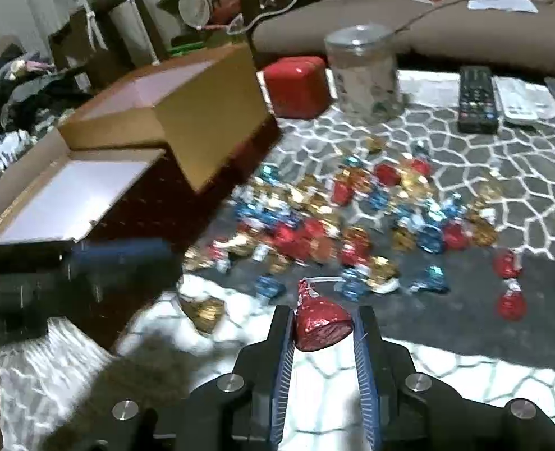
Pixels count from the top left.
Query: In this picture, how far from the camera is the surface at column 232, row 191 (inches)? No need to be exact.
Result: 14 in
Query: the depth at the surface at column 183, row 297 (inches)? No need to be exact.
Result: 11 in
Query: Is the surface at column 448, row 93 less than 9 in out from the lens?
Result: No
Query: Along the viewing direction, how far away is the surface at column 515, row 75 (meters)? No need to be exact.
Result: 0.69 m
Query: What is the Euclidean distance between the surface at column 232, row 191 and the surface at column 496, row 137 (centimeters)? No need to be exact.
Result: 30 cm
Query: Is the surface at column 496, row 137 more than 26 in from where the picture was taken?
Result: No
